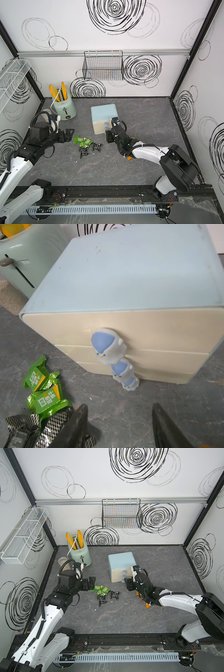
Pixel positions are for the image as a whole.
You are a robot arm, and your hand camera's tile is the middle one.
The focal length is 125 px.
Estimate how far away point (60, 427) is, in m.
0.197
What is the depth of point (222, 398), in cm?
17.9
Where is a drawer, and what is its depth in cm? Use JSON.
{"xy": [128, 282], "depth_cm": 9.7}
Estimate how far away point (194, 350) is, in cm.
10.6
